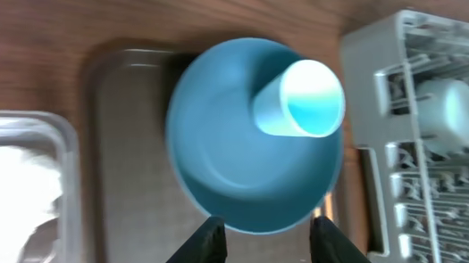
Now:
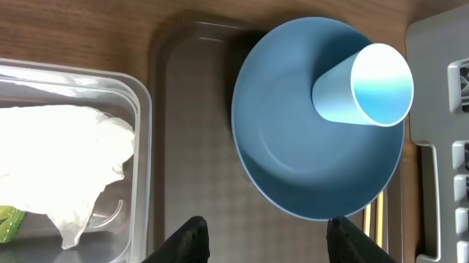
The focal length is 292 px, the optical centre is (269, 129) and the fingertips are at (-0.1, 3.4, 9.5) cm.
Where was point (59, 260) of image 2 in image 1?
out of view
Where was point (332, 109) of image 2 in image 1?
[272, 124]
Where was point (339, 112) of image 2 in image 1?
[278, 127]
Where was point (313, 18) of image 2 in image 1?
[243, 39]
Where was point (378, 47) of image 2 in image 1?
[305, 63]
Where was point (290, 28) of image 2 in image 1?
[222, 49]
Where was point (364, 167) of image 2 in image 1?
[308, 176]
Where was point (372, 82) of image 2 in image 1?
[303, 96]
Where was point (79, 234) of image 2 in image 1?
out of view
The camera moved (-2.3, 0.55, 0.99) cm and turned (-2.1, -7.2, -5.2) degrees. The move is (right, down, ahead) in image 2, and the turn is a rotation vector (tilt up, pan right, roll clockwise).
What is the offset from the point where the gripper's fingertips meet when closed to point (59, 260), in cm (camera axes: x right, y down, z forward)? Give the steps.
Same point in image 1: out of view, so can't triangulate
Estimated depth ≈ 20.4 cm
Right of the camera ≈ -14.9 cm
Down from the camera ≈ 9.4 cm
From the fingertips = (right, down, depth) − fingertips = (-14.9, 9.4, 20.4) − (-0.1, 3.4, 9.5) = (-14.8, 6.0, 10.9) cm
Between the fingers? no
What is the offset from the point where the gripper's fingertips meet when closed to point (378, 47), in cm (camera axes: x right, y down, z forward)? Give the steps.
Same point in image 1: (305, 63)
Lens distortion: small
Corrected for the turn = (305, 63) rotated by (2.1, 7.2, 5.2) degrees = (350, 55)
Parallax in x = 350 − 378 = -28 px
Pixels from centre = 350 − 269 = 81 px
Depth = (focal length × move right − pixels from centre × move ahead) ÷ parallax = (292 × (-2.3) − 81 × 0.99) ÷ (-28) = (-671.6 − 80.19) ÷ (-28) = -751.79 ÷ (-28) = 26.8 cm
Right of the camera = (x − centre x) × depth ÷ focal length = (378 − 269) × 26.8 ÷ 292 = 10.0 cm
Down from the camera = (y − centre y) × depth ÷ focal length = (47 − 129) × 26.8 ÷ 292 = -7.5 cm
From the fingertips = (right, down, depth) − fingertips = (10.0, -7.5, 26.8) − (-0.1, 3.4, 9.5) = (10.1, -10.9, 17.3) cm
Between the fingers? no
